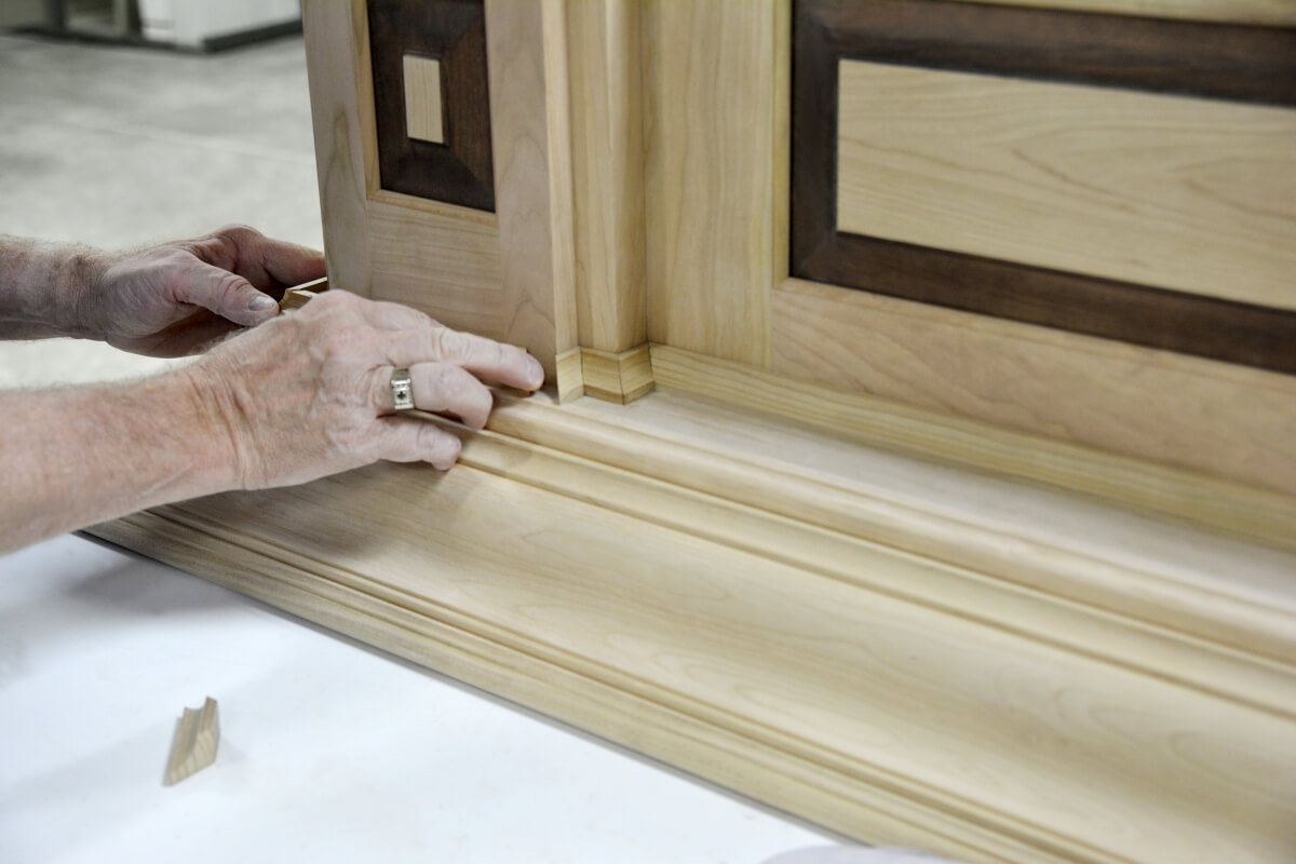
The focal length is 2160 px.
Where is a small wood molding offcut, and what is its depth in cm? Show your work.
Position in the image: (193, 742)
Edge pixels: (173, 785), (213, 699)
Size in pixels = √((213 - 173)² + (785 - 699)²) = 95 px
Actual size ≈ 4.6 cm
Depth = focal length · actual size / size in pixels = 2160 · 4.6 / 95 = 104.6 cm
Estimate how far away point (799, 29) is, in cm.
104.5
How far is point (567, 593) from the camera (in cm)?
109.3
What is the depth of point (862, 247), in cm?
106.9
